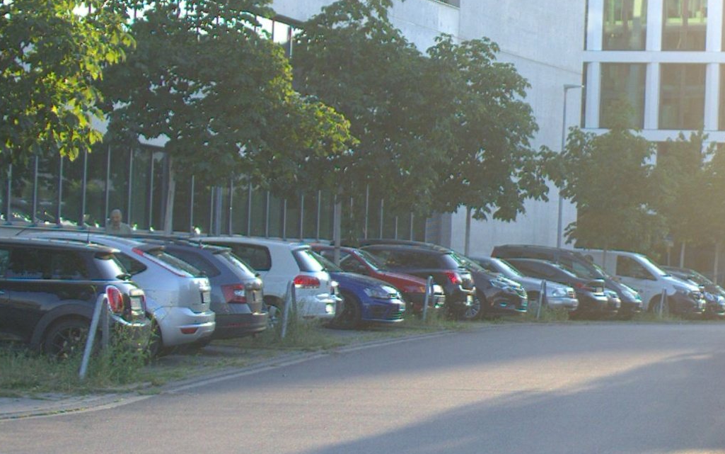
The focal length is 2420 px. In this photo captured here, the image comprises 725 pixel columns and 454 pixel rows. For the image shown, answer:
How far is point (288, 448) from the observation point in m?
18.4

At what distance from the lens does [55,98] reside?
2449 cm

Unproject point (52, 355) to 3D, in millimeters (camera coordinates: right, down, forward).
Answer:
(-3162, 1310, 24923)

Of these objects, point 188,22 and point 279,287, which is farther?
point 188,22

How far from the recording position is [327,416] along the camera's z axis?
21756mm

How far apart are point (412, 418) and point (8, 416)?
11.7 feet

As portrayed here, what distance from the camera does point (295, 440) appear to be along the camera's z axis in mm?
19168

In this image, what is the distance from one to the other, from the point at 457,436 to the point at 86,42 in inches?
252

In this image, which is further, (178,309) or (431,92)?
(431,92)

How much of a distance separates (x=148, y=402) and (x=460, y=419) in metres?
3.29

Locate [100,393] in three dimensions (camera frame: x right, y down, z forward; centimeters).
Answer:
(-252, 159, 2341)

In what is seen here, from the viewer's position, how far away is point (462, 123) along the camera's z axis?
45.4 meters

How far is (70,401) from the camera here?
22.4 meters

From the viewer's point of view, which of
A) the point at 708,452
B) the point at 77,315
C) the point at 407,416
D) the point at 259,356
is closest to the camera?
the point at 708,452

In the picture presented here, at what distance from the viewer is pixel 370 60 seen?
4431 cm

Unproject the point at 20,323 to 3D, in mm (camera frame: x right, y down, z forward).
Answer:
(-3633, 1017, 25940)

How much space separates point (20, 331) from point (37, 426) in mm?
5918

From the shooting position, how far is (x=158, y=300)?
87.7 feet

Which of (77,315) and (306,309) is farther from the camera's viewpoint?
(306,309)

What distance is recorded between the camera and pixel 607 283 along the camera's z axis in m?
58.3

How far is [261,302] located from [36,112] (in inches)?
285

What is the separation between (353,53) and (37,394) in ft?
70.7

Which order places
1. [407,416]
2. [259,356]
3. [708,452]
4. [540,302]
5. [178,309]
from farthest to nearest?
[540,302], [259,356], [178,309], [407,416], [708,452]
